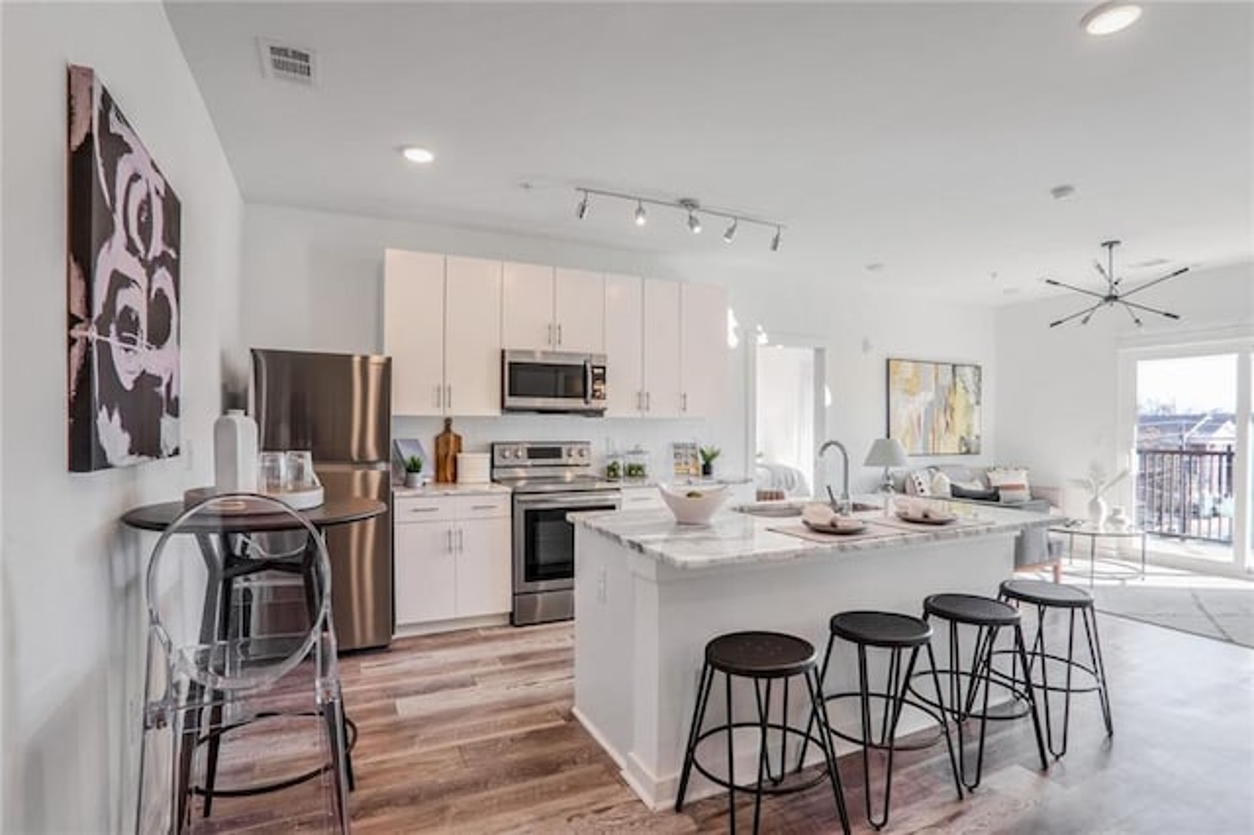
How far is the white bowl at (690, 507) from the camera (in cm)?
257.3
